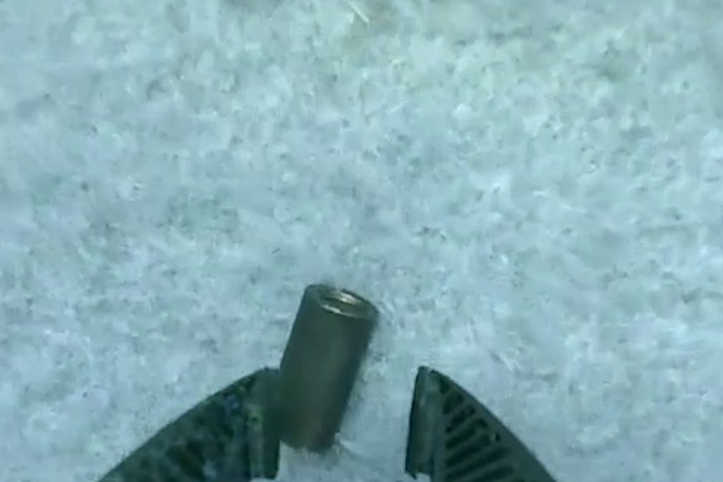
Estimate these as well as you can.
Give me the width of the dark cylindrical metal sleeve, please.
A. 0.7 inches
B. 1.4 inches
A
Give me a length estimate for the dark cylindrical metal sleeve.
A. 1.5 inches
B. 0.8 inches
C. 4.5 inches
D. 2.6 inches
A
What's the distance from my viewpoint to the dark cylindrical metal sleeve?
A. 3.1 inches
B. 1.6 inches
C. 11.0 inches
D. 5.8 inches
D
